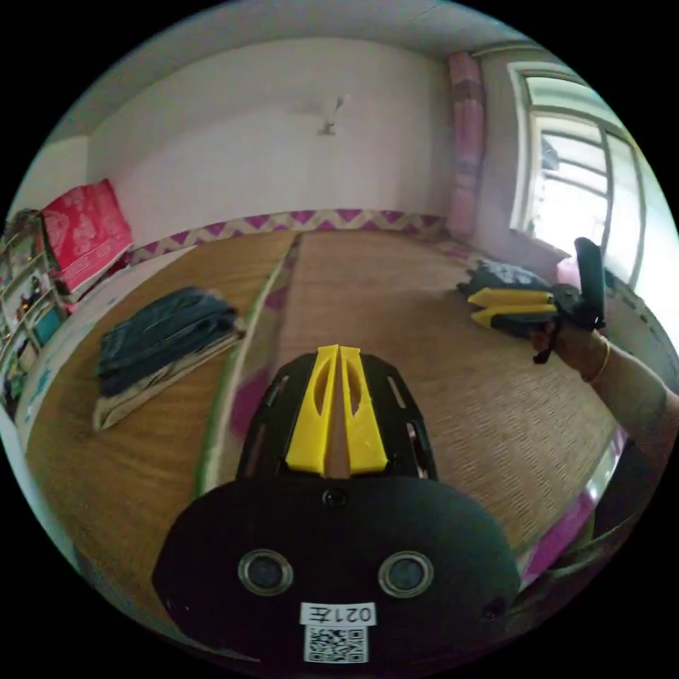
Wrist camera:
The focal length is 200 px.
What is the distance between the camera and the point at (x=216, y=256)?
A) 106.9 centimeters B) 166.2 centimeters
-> A) 106.9 centimeters
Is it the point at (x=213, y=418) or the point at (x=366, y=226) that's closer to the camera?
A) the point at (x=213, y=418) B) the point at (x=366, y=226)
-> A) the point at (x=213, y=418)
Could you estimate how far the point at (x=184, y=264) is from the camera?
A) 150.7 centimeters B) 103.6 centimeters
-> B) 103.6 centimeters
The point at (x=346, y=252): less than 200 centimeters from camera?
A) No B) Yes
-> B) Yes
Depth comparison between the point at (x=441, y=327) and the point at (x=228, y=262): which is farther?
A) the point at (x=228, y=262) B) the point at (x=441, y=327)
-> A) the point at (x=228, y=262)
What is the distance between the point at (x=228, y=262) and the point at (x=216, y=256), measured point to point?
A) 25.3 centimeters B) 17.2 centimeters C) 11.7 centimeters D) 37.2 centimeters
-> A) 25.3 centimeters
